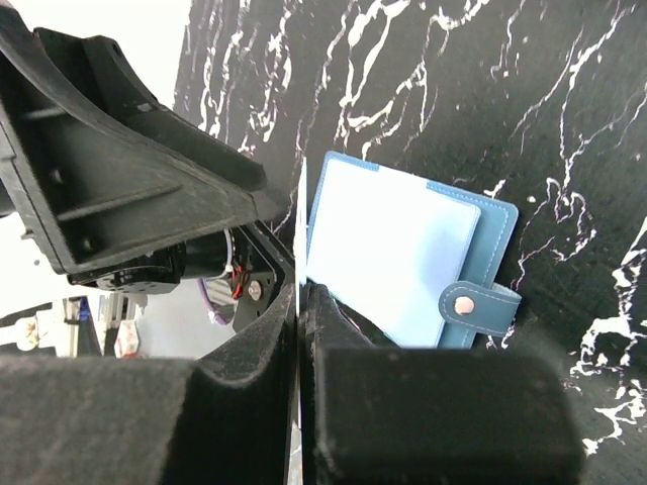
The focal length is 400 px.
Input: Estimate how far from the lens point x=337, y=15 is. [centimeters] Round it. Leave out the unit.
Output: 30
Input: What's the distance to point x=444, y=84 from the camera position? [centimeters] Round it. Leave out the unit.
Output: 23
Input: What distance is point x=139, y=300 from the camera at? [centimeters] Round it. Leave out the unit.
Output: 75
